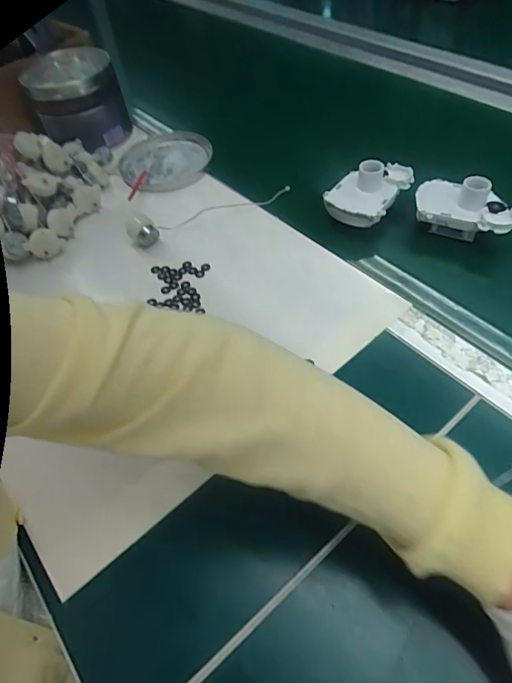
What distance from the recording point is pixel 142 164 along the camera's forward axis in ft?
2.003

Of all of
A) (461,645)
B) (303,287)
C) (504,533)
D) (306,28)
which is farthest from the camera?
(306,28)

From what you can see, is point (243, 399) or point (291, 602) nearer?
point (243, 399)

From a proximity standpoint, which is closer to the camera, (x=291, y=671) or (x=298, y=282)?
(x=291, y=671)

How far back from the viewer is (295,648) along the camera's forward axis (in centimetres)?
27.5

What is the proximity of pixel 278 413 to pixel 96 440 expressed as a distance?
4.19 inches

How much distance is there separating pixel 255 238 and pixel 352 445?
31.9 cm

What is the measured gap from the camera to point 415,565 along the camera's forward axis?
0.228 meters

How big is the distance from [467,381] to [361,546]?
0.554 feet

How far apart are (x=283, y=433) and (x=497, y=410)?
8.79 inches

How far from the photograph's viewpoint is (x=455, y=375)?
1.246 feet

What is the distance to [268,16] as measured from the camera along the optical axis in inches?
36.41

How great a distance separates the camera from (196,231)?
50.9 cm

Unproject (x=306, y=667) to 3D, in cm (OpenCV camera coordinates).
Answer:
(3.1, 20.1, 26.9)

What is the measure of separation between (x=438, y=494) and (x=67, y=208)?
0.509 metres

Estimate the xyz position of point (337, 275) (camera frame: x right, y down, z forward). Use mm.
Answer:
(84, -68, 450)

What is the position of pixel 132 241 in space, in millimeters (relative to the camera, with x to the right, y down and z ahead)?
(-145, -117, 513)

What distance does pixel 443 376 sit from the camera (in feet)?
1.252

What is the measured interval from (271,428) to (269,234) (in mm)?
309

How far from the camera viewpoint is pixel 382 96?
86.7 centimetres

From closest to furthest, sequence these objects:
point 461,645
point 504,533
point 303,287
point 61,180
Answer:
1. point 504,533
2. point 461,645
3. point 303,287
4. point 61,180

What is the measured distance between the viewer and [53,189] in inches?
20.62

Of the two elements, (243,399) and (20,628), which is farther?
(20,628)
